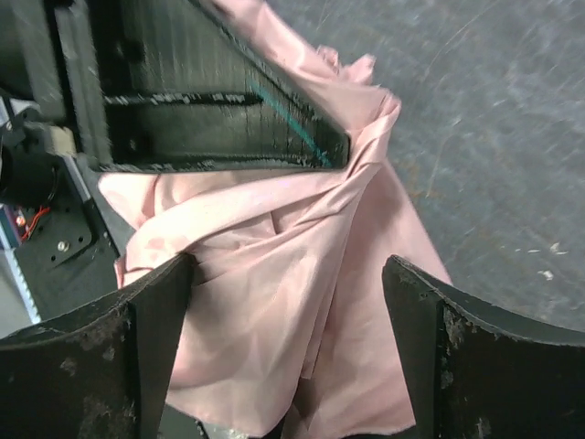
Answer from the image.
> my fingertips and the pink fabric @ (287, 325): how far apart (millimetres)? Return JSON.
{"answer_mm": 28}
